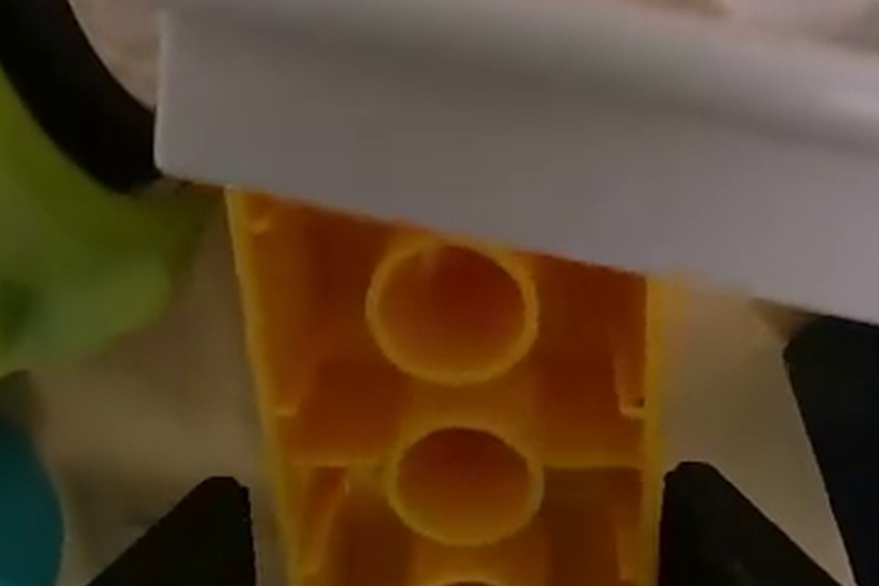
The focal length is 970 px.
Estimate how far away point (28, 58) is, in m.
0.066
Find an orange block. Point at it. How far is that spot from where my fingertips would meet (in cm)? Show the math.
Where the fingertips would meet: at (458, 525), depth ≈ 9.5 cm
Orange block: at (463, 485), depth ≈ 8.5 cm
Forward = object depth - fingertip depth = 8.5 - 9.5 = -1.0 cm
Right of the fingertips ≈ 0.0 cm
Down from the fingertips ≈ -0.7 cm
Total distance = √(forward² + right² + down²) = √((-1.0)² + 0.0² + (-0.7)²) = 1.2 cm
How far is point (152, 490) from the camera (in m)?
0.113
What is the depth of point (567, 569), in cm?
9.0
